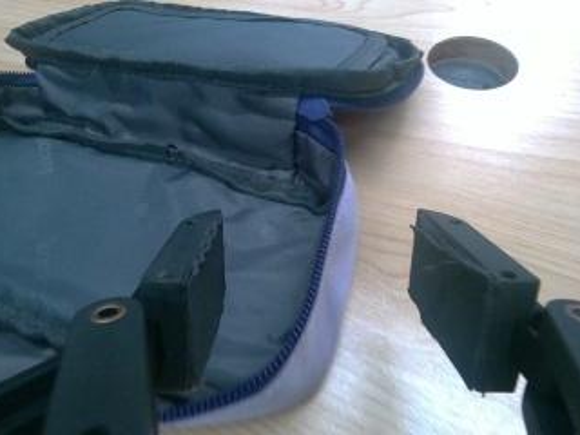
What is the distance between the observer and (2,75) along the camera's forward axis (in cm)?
20.3

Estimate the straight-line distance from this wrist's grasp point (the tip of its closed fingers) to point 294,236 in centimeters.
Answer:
5.1

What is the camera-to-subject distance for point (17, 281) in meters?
0.15

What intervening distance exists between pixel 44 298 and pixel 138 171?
0.07 metres

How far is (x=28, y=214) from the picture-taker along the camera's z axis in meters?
0.18

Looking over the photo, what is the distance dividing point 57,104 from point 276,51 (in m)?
0.12

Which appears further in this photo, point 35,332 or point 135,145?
point 135,145

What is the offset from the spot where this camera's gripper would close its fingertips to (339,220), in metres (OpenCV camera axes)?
(0.009, -0.006, 0.018)

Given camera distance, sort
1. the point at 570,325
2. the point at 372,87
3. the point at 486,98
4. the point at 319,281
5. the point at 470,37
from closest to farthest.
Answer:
the point at 570,325
the point at 319,281
the point at 372,87
the point at 486,98
the point at 470,37

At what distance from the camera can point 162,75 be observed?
187 mm

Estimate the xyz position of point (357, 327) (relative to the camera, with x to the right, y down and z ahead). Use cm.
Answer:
(2.6, 4.1, 14.8)

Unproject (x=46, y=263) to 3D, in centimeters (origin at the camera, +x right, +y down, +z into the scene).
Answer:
(-10.1, 1.9, 16.1)

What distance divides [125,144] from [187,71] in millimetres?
48

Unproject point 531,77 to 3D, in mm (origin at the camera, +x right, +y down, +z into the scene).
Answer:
(133, -77, 217)

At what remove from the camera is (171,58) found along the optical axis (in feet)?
0.60

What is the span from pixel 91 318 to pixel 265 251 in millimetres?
97

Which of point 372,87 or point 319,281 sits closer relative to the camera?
point 319,281

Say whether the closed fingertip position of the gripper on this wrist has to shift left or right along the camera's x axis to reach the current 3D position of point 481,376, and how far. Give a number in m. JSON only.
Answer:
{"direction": "right", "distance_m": 0.029}

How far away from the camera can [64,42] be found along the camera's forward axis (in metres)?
0.21

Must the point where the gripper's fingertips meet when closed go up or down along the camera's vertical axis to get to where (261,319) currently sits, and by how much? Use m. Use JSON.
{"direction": "down", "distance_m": 0.030}

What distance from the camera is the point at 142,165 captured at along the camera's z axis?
192 mm

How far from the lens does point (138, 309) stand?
0.224 feet

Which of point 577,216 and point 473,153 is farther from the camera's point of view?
point 473,153

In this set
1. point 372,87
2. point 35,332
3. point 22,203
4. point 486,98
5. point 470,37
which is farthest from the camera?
point 470,37

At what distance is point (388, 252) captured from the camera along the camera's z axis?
165 millimetres

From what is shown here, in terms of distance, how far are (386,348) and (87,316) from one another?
0.356 ft
